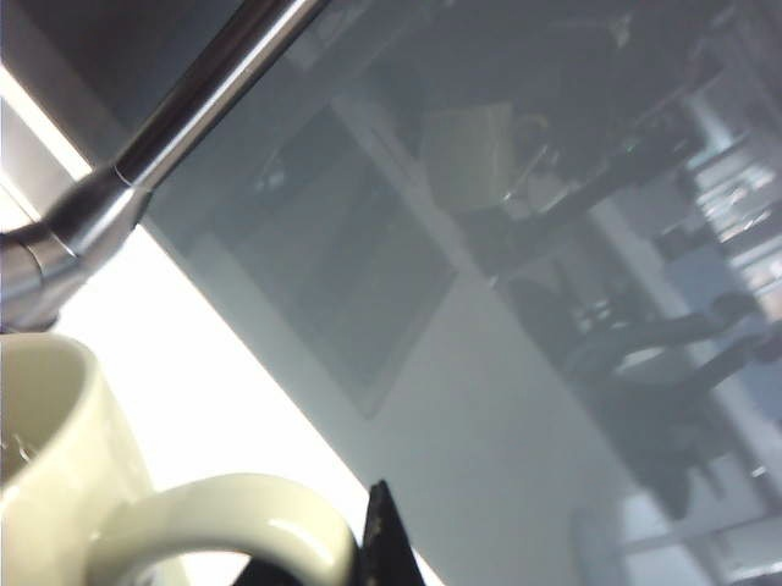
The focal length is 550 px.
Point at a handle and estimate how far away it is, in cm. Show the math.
Location: (221, 526)
Endpoints: (99, 529), (350, 529)
Size in the image = 350 − 99 = 251 px
Physical size ≈ 3.7 cm
Distance = focal length × physical size ÷ size in the image = 550 × 3.7 ÷ 251 = 8.1 cm
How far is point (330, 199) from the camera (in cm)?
34.2
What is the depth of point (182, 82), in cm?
25.2
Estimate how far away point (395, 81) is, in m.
0.304
